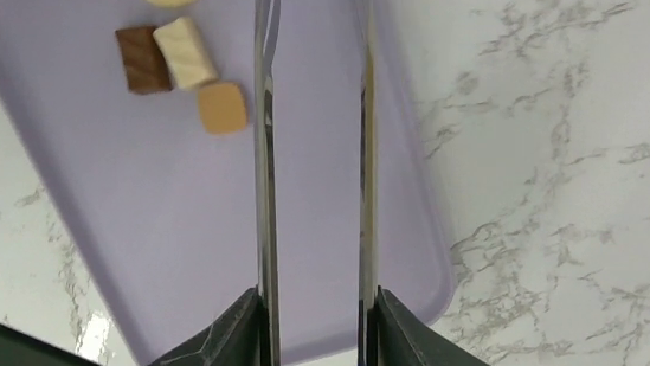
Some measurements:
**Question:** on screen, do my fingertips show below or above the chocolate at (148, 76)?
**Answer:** below

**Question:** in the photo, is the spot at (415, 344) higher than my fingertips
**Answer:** no

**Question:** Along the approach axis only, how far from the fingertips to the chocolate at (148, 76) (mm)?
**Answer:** 149

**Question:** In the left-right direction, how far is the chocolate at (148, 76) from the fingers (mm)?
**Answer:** left by 93

